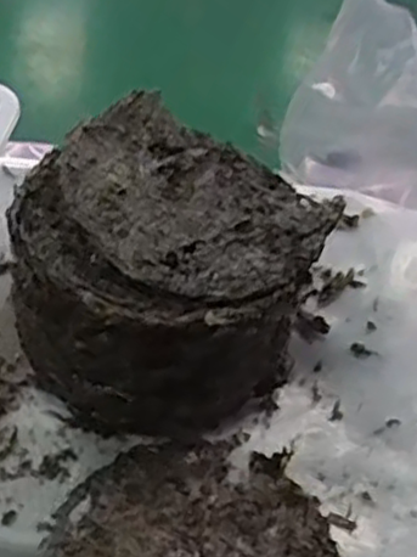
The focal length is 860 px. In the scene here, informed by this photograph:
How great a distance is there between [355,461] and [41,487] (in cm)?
23.2

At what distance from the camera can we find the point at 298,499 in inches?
23.94

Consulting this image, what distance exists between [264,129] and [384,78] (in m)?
0.843

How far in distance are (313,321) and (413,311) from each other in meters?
0.089

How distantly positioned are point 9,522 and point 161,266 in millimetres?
203

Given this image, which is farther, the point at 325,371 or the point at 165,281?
the point at 325,371

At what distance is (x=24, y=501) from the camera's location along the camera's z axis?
588 millimetres

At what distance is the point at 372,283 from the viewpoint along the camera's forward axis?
730 mm

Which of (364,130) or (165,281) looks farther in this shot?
(364,130)

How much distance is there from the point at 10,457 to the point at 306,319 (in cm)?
25.9

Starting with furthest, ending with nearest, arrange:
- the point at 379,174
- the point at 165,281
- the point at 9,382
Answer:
1. the point at 379,174
2. the point at 9,382
3. the point at 165,281

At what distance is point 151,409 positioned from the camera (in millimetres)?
594

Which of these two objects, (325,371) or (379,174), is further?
(379,174)

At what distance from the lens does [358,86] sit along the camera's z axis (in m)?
1.250

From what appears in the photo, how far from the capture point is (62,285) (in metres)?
0.544

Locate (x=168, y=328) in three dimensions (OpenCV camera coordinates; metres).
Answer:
(-0.025, 0.031, 0.534)

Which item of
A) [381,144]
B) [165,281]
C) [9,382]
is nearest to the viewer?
[165,281]

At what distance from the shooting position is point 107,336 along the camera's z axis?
1.793 feet

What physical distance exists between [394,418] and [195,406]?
0.557 feet

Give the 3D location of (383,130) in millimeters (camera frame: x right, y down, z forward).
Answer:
(257, -218, 1274)

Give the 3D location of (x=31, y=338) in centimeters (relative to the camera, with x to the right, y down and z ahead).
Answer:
(-12.8, 4.3, 61.2)

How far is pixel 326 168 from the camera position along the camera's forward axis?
1.288 meters

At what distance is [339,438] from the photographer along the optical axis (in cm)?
65.8
